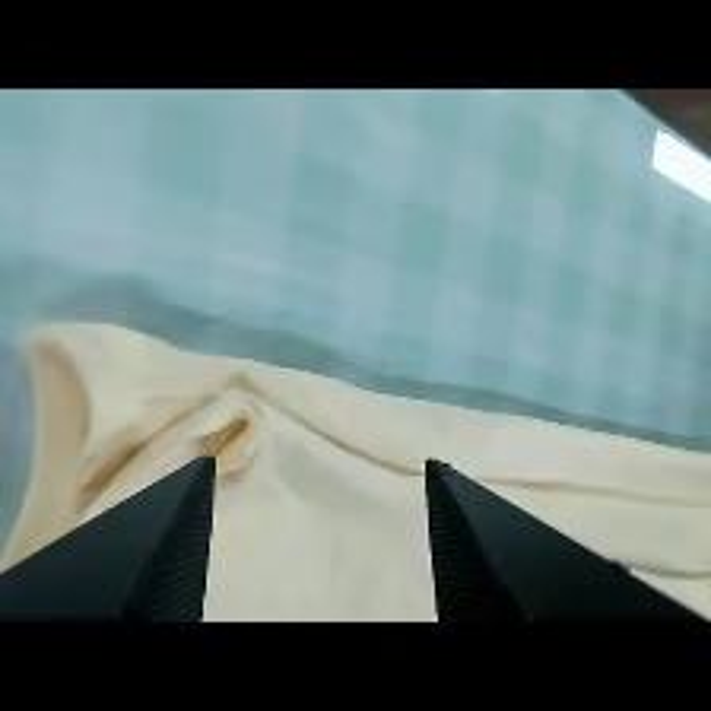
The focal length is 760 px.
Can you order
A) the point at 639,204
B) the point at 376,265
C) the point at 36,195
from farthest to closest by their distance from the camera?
the point at 639,204 > the point at 376,265 > the point at 36,195

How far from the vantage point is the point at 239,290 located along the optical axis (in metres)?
0.374

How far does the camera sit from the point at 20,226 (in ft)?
1.003

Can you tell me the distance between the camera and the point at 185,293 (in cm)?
35.6

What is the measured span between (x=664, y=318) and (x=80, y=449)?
49.5 cm

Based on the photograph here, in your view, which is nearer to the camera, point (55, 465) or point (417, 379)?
point (55, 465)

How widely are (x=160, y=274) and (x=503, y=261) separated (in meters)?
0.243

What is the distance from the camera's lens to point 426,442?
0.471m

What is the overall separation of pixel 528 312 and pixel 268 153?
0.756 ft

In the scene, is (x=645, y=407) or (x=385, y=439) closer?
(x=385, y=439)

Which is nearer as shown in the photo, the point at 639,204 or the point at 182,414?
the point at 182,414

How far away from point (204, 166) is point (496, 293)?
0.224 meters

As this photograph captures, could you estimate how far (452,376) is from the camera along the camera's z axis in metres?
0.479

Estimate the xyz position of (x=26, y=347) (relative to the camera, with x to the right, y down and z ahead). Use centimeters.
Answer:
(-12.5, -0.8, 31.2)

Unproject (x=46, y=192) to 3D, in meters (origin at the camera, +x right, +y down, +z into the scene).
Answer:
(-0.116, -0.071, 0.309)

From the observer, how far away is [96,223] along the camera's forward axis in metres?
0.325

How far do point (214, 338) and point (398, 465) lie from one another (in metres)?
0.150

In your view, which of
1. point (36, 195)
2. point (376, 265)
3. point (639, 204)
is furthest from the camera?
point (639, 204)

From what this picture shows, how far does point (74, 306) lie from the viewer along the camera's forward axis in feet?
1.063

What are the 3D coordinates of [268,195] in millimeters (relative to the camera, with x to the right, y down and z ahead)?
(-31, -85, 377)

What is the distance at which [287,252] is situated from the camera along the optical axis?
38.9 centimetres

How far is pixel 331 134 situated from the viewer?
1.301ft

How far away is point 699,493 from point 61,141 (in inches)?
24.22
